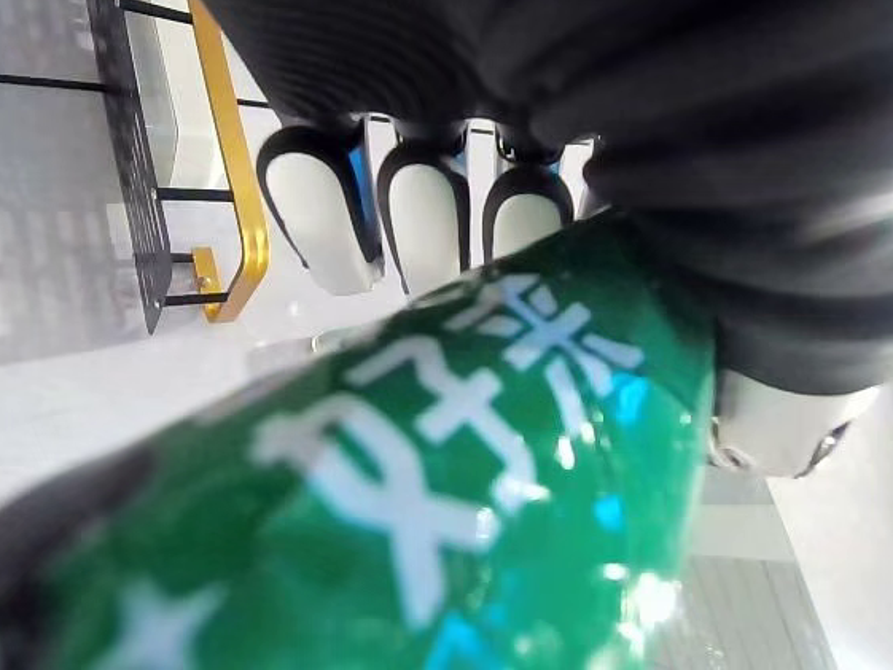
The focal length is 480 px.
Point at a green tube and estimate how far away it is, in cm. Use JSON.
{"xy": [462, 494], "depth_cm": 5.0}
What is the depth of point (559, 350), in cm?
6.0
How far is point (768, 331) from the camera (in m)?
0.068
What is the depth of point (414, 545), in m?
0.047
